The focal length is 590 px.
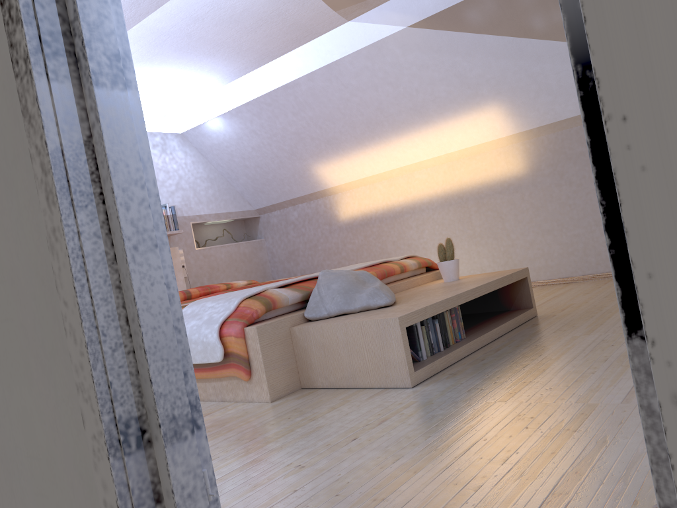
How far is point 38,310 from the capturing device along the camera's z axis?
1514 mm

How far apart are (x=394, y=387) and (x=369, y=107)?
3.26 m

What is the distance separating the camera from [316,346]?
2778 millimetres

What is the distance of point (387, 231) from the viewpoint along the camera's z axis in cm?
592

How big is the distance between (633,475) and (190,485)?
0.97 metres

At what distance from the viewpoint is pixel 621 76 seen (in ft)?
1.49

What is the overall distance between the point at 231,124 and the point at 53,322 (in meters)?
4.73

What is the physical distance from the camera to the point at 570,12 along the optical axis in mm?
549

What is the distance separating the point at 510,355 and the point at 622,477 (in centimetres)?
140

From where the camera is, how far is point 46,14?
3.47 ft

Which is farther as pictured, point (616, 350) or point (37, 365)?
point (616, 350)

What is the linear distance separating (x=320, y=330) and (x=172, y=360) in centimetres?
166

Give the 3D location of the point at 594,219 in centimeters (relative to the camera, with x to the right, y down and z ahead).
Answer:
(204, -28, 468)

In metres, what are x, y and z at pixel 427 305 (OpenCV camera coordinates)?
(0.40, 0.24, 2.66)

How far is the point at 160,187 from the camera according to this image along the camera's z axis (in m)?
6.00

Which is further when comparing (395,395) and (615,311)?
(615,311)

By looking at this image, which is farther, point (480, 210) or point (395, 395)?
point (480, 210)

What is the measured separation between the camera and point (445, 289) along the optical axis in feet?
10.7

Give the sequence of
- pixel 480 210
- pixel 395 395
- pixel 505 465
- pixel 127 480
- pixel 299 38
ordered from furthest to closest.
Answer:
1. pixel 480 210
2. pixel 299 38
3. pixel 395 395
4. pixel 505 465
5. pixel 127 480

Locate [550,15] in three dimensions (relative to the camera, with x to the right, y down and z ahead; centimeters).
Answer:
(147, -165, 406)

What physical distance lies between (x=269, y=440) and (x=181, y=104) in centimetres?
455

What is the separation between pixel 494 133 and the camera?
196 inches

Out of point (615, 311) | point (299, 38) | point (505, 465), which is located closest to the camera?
point (505, 465)
